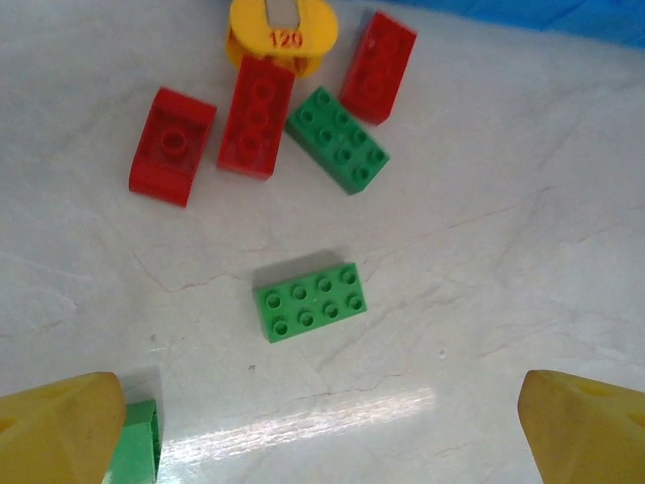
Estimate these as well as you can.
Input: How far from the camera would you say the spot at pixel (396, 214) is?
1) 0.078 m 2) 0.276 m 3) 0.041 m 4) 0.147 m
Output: 2
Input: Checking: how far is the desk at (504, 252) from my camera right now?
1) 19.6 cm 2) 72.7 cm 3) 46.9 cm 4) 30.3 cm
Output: 4
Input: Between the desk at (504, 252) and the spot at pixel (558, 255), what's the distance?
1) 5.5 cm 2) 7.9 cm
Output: 1
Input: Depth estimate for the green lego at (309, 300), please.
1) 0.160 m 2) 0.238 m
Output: 2
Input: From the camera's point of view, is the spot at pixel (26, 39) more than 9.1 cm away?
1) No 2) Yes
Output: 2
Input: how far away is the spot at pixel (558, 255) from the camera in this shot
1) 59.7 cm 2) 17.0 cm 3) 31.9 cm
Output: 3
